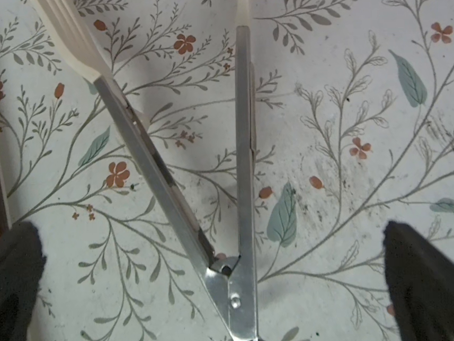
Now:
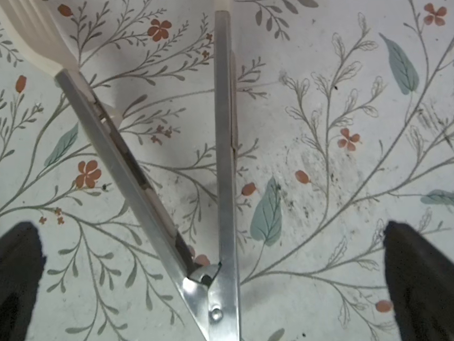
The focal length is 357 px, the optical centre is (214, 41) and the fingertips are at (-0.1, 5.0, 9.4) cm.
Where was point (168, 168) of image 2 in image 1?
[191, 171]
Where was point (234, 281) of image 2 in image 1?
[252, 277]
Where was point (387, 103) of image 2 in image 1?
[396, 114]
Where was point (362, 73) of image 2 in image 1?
[372, 87]
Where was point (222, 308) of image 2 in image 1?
[241, 297]
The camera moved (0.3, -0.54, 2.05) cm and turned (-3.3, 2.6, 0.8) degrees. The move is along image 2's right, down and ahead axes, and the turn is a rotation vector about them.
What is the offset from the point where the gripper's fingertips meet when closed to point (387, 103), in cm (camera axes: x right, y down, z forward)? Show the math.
Match in image 1: (396, 114)
Lens distortion: small
With the camera's turn undone = (396, 114) rotated by (3.3, -2.6, -0.8) degrees = (375, 89)
Shift in y = 89 − 103 = -14 px
Pixels from centre = 89 − 41 = 48 px
Depth = (focal length × move down − pixels from centre × move ahead) ÷ shift = (357 × (-0.54) − 48 × 2.05) ÷ (-14) = (-192.78 − 98.4) ÷ (-14) = -291.18 ÷ (-14) = 20.8 cm
Right of the camera ≈ 10.1 cm
Down from the camera ≈ 3.4 cm
From the fingertips = (right, down, depth) − fingertips = (10.1, 3.4, 20.8) − (-0.1, 5.0, 9.4) = (10.2, -1.6, 11.4) cm
Would the fingertips close on that exact spot? no
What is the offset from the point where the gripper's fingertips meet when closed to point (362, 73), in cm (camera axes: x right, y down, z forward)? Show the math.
Match in image 1: (372, 87)
Lens distortion: small
With the camera's turn undone = (372, 87) rotated by (3.3, -2.6, -0.8) degrees = (353, 64)
Shift in x = 353 − 362 = -9 px, too small to triangulate
Depth by eye ≈ 21.0 cm
Right of the camera = (x − centre x) × depth ÷ focal length = (362 − 214) × 21.0 ÷ 357 = 8.7 cm
Down from the camera = (y − centre y) × depth ÷ focal length = (73 − 41) × 21.0 ÷ 357 = 1.9 cm
From the fingertips = (right, down, depth) − fingertips = (8.7, 1.9, 21.0) − (-0.1, 5.0, 9.4) = (8.8, -3.1, 11.6) cm
Would the fingertips close on that exact spot? no
